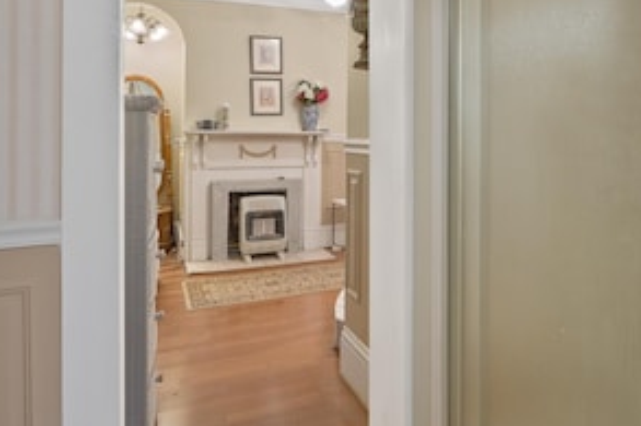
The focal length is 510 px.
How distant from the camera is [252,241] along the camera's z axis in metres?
5.20

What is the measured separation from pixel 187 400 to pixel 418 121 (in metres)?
1.84

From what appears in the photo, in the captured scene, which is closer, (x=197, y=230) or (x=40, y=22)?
(x=40, y=22)

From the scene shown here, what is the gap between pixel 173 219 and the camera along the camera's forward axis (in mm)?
5946

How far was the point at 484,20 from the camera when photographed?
1.44 m

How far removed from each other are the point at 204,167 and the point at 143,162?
3183 millimetres

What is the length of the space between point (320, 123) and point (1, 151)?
14.1 ft

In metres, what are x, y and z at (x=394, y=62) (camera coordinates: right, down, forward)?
(0.27, -0.54, 1.70)

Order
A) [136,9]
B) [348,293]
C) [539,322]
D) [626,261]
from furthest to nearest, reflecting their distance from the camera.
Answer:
[136,9]
[348,293]
[539,322]
[626,261]

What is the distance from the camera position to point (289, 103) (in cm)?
539

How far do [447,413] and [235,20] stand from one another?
437 cm

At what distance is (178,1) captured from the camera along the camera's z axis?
15.9 feet

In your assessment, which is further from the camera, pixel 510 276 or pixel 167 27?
pixel 167 27

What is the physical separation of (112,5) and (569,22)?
4.04ft

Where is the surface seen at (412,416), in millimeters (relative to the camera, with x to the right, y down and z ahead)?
(329, 671, 1824)

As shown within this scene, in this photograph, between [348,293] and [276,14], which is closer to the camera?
[348,293]

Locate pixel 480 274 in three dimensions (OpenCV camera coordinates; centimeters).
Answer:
(51, 18, 160)

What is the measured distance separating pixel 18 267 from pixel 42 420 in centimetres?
42

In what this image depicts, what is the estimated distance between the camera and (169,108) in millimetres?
5924

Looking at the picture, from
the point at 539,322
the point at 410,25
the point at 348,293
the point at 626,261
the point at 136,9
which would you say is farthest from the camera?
the point at 136,9

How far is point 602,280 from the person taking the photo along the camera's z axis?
3.67 feet

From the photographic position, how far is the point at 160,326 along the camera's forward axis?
11.9 ft

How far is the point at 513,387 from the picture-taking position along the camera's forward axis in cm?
148
